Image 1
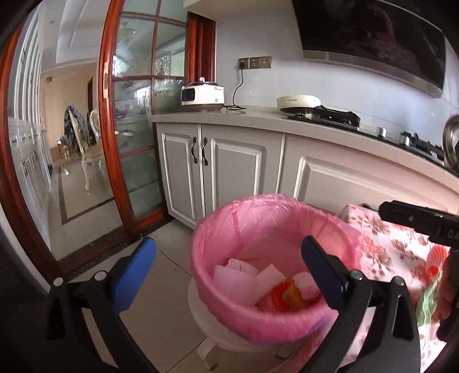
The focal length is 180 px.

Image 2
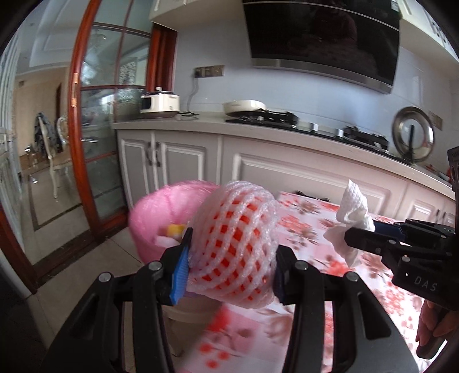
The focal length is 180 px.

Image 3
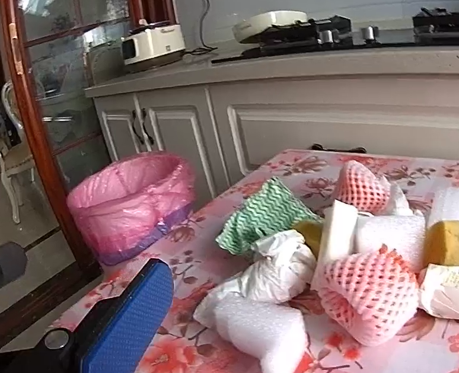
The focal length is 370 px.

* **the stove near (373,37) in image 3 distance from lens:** 0.678 m
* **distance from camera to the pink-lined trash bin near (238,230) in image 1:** 0.336 m
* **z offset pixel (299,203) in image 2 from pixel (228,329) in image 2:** 0.341 m
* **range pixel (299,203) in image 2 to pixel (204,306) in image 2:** 0.401 m
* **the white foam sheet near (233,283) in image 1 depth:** 0.271 m
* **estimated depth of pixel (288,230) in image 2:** 0.396 m
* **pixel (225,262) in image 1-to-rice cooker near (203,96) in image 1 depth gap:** 0.601 m
